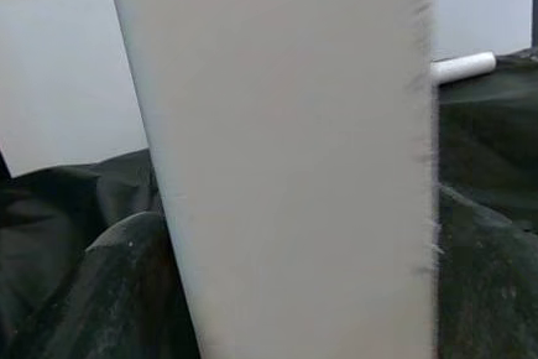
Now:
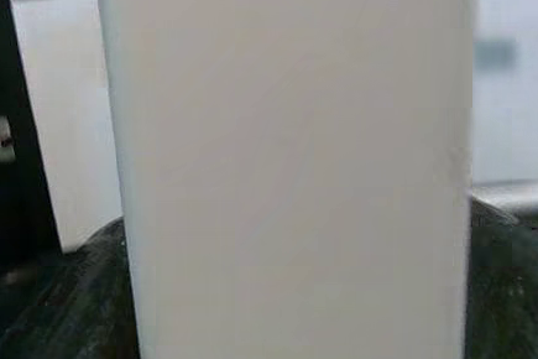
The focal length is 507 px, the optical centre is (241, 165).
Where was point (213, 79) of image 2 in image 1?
out of view
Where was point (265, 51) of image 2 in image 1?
out of view
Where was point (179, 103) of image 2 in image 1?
out of view
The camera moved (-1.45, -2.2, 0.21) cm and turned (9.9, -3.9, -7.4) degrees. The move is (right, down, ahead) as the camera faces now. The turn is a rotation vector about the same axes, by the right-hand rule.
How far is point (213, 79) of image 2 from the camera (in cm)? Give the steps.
Match in image 1: out of view, so can't triangulate
Estimated depth ≈ 5.7 cm
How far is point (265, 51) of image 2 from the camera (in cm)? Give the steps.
Match in image 1: out of view, so can't triangulate
Estimated depth ≈ 5.6 cm
